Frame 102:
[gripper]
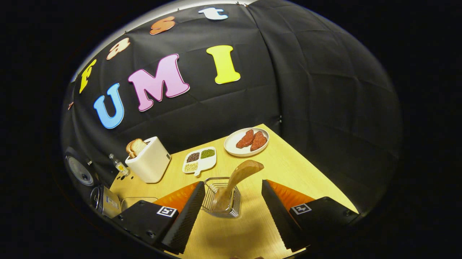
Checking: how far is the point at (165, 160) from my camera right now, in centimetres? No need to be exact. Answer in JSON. {"answer_cm": 50}
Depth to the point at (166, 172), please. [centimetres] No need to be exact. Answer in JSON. {"answer_cm": 46}
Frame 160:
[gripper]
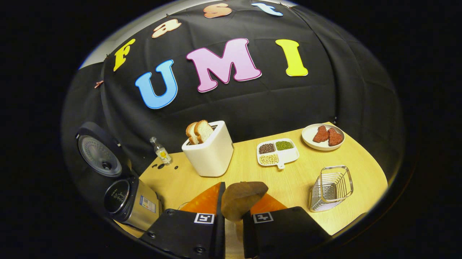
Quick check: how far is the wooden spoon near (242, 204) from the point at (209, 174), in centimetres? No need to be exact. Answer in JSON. {"answer_cm": 37}
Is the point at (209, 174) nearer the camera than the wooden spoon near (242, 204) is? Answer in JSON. {"answer": false}
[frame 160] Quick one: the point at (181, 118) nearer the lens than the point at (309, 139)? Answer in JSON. {"answer": false}
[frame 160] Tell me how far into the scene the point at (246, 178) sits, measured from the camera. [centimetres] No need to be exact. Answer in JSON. {"answer_cm": 36}
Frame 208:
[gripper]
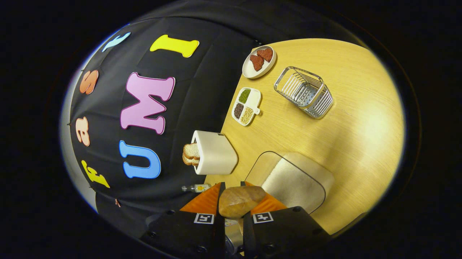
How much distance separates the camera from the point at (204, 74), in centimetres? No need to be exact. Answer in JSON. {"answer_cm": 58}
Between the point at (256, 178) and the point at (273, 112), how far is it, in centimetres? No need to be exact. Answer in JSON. {"answer_cm": 25}
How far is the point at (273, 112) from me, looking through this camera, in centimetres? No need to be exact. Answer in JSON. {"answer_cm": 35}
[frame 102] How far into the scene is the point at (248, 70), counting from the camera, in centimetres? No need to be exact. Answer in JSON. {"answer_cm": 65}
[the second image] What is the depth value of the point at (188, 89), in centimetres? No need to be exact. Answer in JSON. {"answer_cm": 56}
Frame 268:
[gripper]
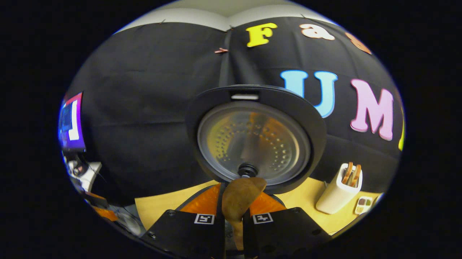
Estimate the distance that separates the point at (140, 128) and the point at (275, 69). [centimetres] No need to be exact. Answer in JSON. {"answer_cm": 101}
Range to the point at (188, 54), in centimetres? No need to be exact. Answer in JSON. {"answer_cm": 69}
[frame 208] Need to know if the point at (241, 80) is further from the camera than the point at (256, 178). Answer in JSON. {"answer": true}
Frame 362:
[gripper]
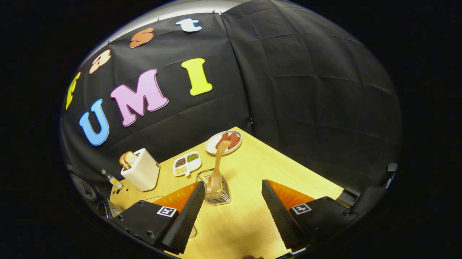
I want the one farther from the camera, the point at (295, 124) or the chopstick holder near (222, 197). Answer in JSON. {"answer": "point at (295, 124)"}
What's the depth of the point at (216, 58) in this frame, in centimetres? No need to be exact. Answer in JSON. {"answer_cm": 71}
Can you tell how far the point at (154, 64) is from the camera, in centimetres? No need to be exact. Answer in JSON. {"answer_cm": 48}
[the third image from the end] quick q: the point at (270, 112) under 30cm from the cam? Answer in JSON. {"answer": false}
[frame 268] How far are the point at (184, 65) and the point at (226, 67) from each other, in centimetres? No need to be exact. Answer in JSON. {"answer_cm": 36}
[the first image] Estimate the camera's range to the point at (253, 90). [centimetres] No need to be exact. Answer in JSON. {"answer_cm": 72}
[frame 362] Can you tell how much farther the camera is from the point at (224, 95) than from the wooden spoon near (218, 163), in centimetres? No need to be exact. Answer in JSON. {"answer_cm": 56}
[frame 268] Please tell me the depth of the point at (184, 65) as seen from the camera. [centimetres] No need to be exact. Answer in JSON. {"answer_cm": 70}
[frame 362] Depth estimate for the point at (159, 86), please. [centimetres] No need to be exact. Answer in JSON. {"answer_cm": 56}
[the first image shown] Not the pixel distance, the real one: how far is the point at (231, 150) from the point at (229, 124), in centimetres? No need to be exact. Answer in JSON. {"answer_cm": 31}
